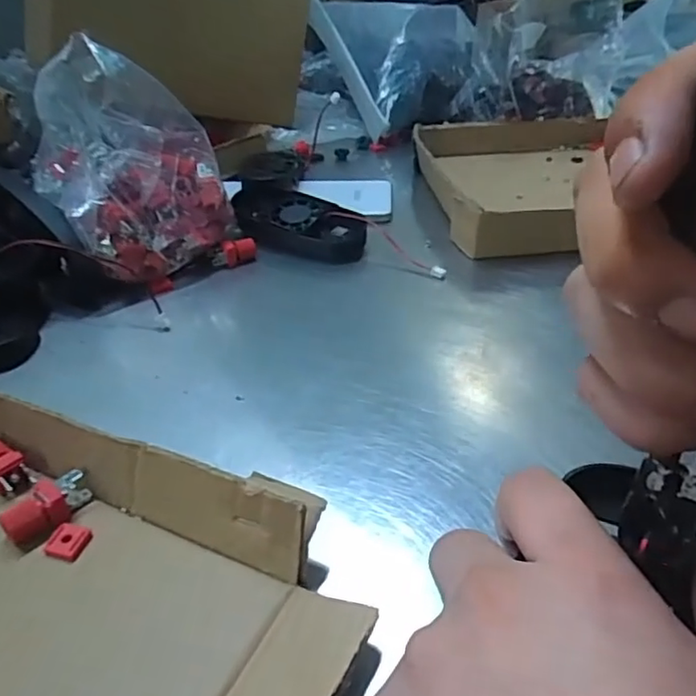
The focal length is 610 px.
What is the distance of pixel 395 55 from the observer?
656 millimetres

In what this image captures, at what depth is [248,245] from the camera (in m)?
0.442

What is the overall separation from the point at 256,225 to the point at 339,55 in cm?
34.1

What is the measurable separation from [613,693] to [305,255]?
362 millimetres

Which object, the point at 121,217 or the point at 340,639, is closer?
the point at 340,639

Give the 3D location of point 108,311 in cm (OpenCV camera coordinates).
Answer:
(-15.5, -2.4, 39.9)

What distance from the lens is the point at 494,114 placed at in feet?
2.091

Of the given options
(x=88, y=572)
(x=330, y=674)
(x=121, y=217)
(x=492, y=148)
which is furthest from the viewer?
(x=492, y=148)

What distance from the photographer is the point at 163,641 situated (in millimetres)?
204

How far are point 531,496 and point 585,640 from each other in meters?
0.053

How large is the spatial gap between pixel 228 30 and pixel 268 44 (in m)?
0.051

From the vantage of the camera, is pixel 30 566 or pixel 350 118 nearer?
pixel 30 566

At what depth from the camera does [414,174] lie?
588mm

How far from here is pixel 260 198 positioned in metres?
0.487

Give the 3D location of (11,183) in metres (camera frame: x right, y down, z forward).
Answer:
(-0.212, -0.103, 0.387)

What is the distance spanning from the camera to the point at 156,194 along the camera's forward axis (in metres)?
0.417

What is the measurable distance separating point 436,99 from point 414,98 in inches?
1.03

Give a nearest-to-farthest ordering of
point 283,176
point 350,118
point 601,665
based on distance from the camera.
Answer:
1. point 601,665
2. point 283,176
3. point 350,118

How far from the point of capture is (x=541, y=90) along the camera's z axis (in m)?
0.657

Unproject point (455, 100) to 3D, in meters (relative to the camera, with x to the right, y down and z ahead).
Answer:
(0.116, -0.268, 0.666)

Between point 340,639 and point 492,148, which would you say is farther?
point 492,148

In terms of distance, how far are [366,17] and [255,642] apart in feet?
2.279

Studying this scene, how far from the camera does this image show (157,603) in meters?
0.215
